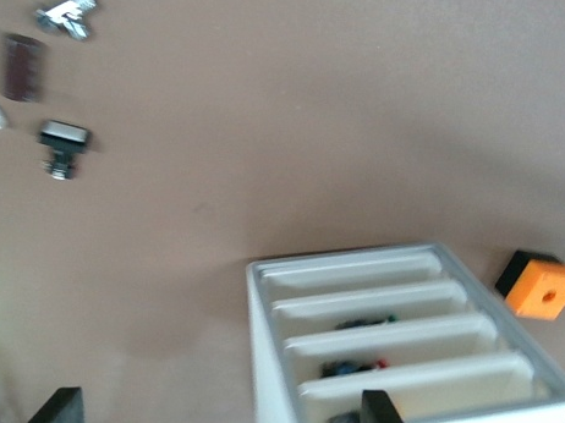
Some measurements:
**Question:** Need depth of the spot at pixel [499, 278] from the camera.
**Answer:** 769mm

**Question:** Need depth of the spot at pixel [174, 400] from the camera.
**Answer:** 774mm

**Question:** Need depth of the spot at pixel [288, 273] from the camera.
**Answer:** 649mm

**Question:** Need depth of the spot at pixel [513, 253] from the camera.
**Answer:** 750mm

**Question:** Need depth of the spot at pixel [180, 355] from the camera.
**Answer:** 726mm

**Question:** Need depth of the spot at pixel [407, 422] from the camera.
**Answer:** 446mm

